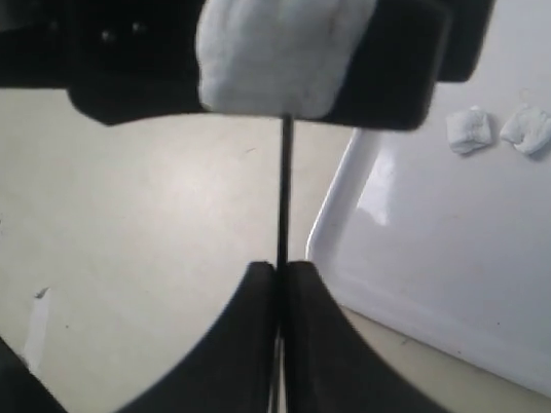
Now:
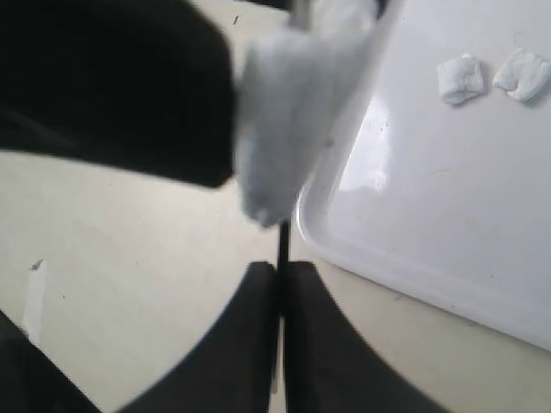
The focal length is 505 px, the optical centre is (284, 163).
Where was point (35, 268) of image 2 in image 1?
[40, 297]
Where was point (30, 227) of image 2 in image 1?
[37, 255]
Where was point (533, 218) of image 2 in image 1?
[538, 267]
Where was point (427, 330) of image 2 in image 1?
[433, 374]
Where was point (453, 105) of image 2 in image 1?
[461, 154]
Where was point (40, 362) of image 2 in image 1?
[39, 392]
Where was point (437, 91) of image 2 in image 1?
[446, 140]
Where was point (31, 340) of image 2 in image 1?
[30, 369]
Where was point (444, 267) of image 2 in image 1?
[451, 312]
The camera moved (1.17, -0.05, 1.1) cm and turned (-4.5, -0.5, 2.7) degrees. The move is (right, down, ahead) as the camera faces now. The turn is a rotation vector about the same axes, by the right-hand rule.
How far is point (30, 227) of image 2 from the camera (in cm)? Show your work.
In image 1: (37, 255)
Lens distortion: small
Without the rotation = (37, 255) rotated by (4.5, 0.5, -2.7) degrees = (49, 225)
Disparity in x = 49 − 30 = 19 px
Pixels from centre = 49 − 284 = -235 px
Depth = (focal length × move right − pixels from centre × move ahead) ÷ disparity = (505 × 1.17 − (-235) × 1.1) ÷ 19 = (590.85 − (-258.5)) ÷ 19 = 849.35 ÷ 19 = 44.7 cm
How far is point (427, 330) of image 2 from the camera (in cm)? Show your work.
In image 1: (433, 374)
Lens distortion: small
Without the rotation = (433, 374) rotated by (4.5, 0.5, -2.7) degrees = (442, 322)
Disparity in x = 442 − 427 = 15 px
Pixels from centre = 442 − 284 = 158 px
Depth = (focal length × move right − pixels from centre × move ahead) ÷ disparity = (505 × 1.17 − 158 × 1.1) ÷ 15 = (590.85 − 173.8) ÷ 15 = 417.05 ÷ 15 = 27.8 cm
